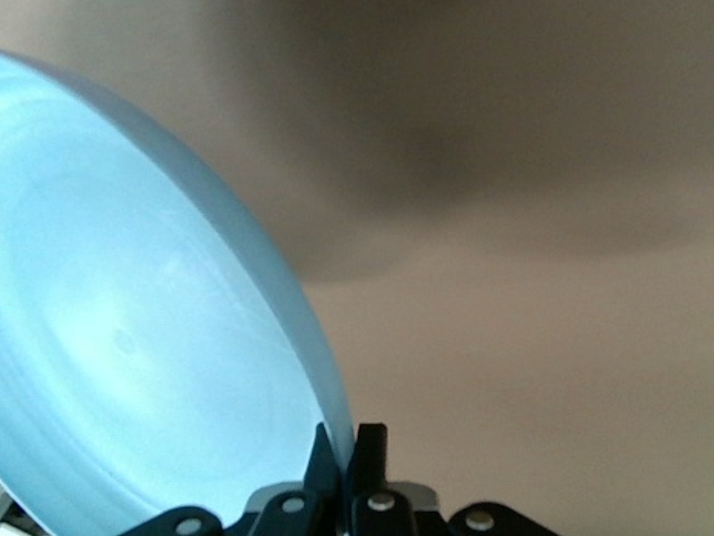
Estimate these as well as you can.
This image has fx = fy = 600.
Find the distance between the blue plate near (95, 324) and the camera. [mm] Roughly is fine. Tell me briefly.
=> 189 mm or so.
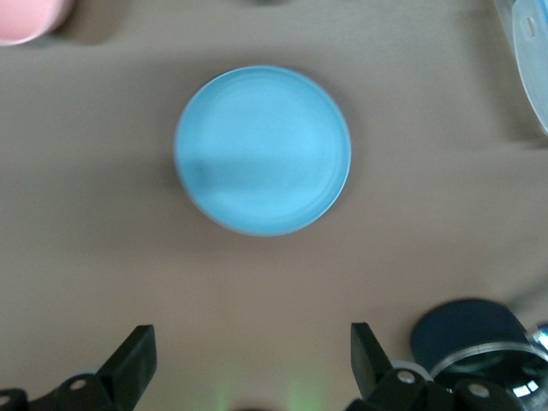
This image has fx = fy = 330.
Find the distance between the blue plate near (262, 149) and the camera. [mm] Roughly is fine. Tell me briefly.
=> 392 mm or so.
